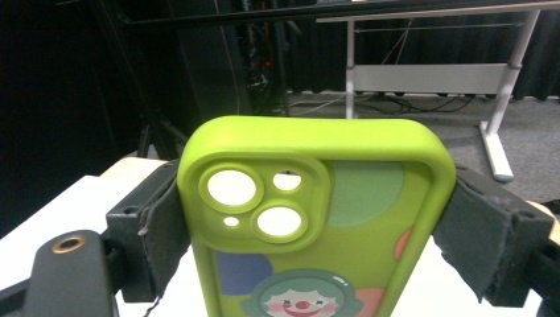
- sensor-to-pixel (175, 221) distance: 77 mm.
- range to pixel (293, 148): 70 mm.
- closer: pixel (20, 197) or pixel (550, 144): Pixel (20, 197).
